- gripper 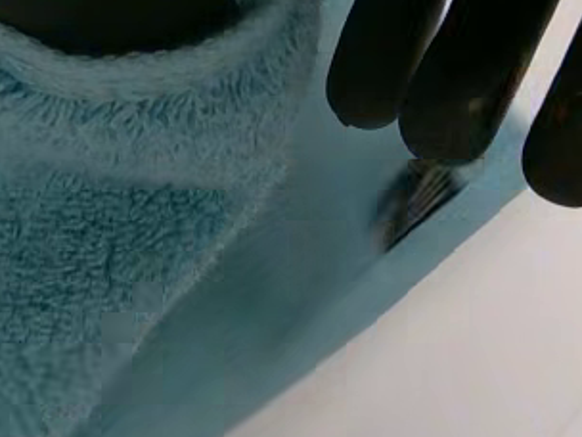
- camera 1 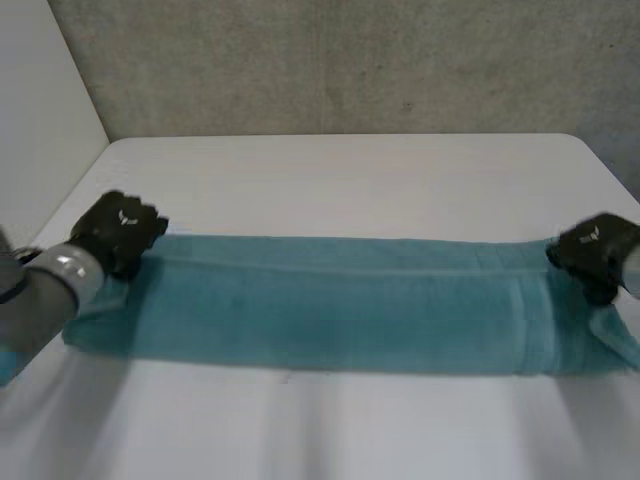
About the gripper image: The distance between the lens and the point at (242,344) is 23.0 cm.
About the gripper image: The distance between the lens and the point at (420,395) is 26.7 cm.
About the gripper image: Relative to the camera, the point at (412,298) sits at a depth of 27.2 cm.
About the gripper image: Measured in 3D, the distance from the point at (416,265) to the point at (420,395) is 4.6 cm.
